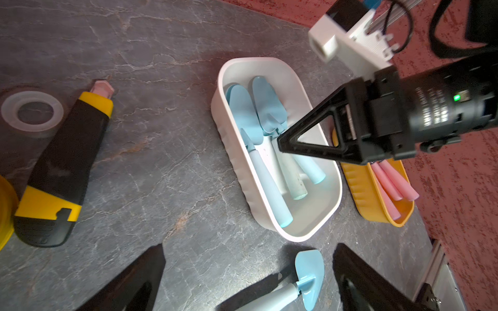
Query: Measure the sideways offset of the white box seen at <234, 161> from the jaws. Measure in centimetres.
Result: Left by 1.7 cm.
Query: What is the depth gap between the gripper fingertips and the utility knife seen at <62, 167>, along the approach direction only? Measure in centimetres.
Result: 7.6 cm.
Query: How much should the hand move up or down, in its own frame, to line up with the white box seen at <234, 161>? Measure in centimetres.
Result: Down by 3.3 cm.
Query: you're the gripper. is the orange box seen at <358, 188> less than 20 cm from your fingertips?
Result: No.
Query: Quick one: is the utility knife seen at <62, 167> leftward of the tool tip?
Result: Yes.
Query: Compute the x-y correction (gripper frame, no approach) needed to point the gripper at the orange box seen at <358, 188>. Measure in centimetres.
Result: Right by 24.5 cm; down by 14.9 cm.
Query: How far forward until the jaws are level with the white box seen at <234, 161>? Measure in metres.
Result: 0.155 m.
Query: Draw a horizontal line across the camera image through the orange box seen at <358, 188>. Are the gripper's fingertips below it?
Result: Yes.
